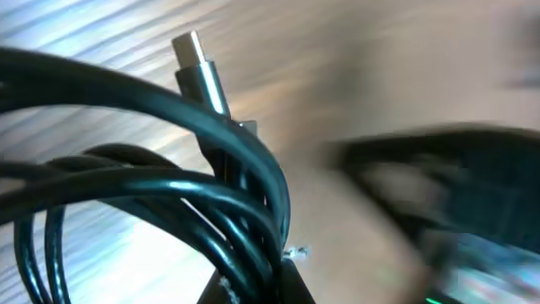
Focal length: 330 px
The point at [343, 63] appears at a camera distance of 24.5 centimeters.
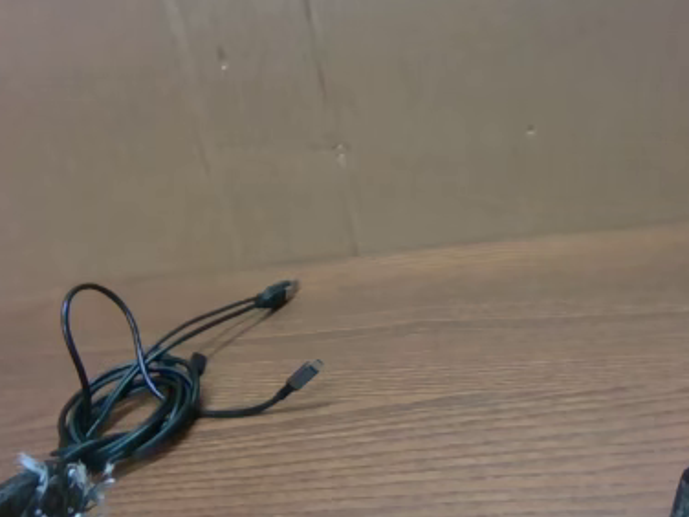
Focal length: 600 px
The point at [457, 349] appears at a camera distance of 44.9 centimeters.
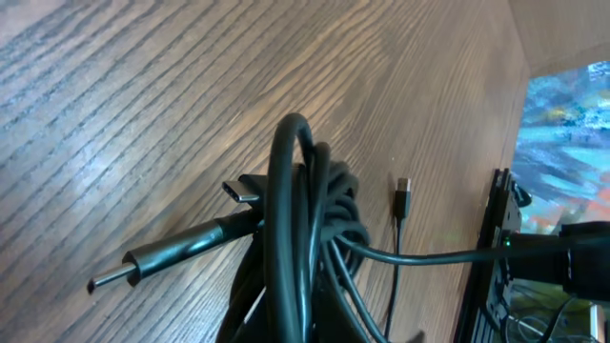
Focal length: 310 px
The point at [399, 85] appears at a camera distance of 34.1 centimeters.
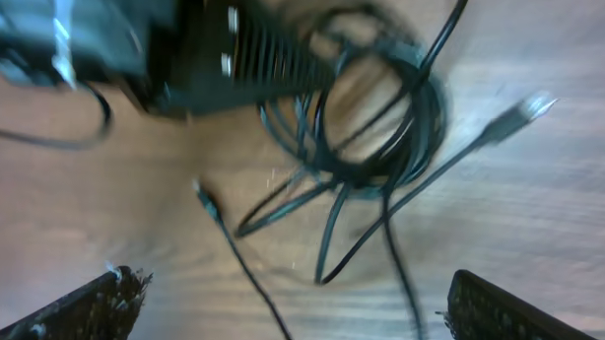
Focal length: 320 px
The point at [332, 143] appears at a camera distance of 26.0 centimeters.
